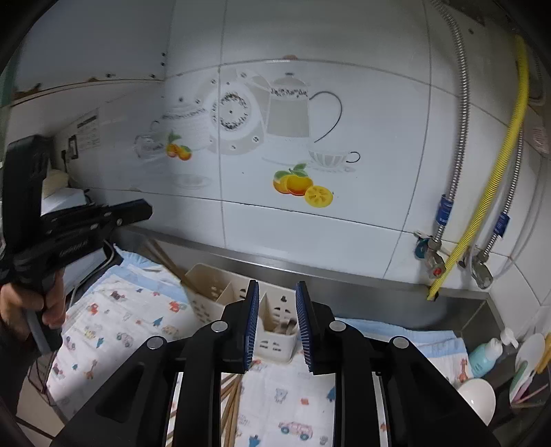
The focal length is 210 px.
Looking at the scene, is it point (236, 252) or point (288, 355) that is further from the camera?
point (236, 252)

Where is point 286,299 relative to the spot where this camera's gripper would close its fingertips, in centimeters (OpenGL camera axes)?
(1.6, -6.5, -18.8)

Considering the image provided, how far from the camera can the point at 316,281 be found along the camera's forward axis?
0.387 metres

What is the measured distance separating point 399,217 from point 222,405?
1.401 feet

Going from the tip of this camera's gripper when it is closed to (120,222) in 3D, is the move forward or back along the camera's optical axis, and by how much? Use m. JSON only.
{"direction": "forward", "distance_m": 0.025}

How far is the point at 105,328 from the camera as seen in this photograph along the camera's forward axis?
332 mm

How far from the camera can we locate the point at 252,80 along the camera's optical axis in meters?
0.262

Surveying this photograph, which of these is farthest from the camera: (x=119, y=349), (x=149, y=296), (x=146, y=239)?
(x=146, y=239)

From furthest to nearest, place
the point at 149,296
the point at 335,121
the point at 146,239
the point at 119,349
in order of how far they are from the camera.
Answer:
the point at 146,239, the point at 149,296, the point at 119,349, the point at 335,121

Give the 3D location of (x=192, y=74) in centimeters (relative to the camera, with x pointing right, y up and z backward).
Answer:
(-14.3, 27.8, -27.2)

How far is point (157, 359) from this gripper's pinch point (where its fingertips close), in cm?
8.5

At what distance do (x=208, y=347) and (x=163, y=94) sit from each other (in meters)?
0.434

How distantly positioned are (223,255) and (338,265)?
22.8 cm

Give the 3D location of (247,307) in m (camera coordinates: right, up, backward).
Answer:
(-0.013, -0.034, -0.092)

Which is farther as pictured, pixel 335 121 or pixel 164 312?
pixel 164 312

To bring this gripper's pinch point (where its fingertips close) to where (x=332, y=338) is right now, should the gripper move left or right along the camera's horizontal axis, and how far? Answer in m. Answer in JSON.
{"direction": "right", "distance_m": 0.022}

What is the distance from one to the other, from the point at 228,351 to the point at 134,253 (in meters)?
0.544

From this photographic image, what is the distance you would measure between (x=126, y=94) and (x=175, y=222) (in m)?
0.337

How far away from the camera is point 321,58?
0.722 feet

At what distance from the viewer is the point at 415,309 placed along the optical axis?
14.15 inches

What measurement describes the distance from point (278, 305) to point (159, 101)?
442 mm

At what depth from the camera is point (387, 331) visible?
14.95 inches

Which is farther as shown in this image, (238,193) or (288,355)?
(238,193)

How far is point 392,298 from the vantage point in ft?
1.190

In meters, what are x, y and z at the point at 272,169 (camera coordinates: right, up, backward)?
(-0.003, 0.104, -0.331)

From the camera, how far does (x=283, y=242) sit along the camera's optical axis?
1.299 feet

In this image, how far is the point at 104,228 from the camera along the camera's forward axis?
0.128 m
